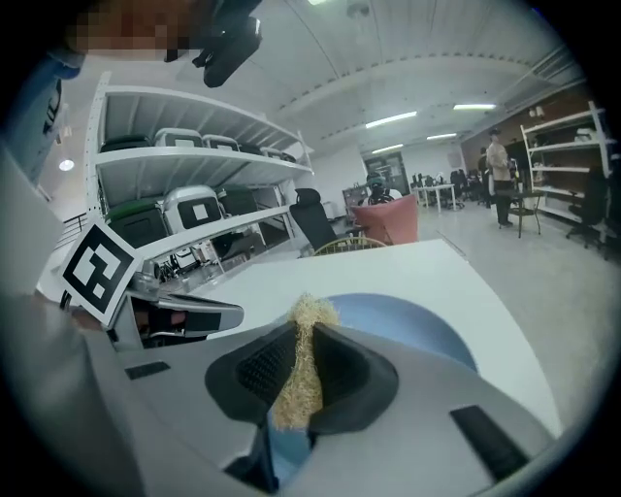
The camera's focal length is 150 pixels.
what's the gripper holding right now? a tan, fibrous, straw-like thing
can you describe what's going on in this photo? a gripper with dark jaws is working over a white table in a big, open indoor room. there are white shelves loaded with bins and other items on the left, and chairs, desks and a few people further back. a square black and white marker also shows up on the left.
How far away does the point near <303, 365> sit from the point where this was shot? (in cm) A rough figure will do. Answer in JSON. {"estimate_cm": 10}
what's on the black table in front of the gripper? the table is white, not black; there's a round blue thing on it
